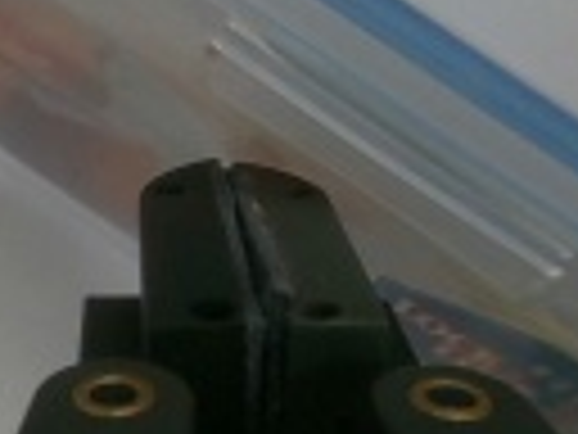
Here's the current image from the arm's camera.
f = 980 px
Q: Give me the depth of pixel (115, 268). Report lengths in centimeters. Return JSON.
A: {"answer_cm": 13.6}
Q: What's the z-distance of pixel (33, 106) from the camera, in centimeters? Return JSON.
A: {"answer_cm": 14.0}
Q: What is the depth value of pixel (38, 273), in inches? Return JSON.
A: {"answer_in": 5.4}
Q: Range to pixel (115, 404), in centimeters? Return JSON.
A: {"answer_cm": 7.6}
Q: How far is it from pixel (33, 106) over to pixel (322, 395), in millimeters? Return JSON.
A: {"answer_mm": 76}
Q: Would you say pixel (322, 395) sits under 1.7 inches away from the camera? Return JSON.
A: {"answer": false}
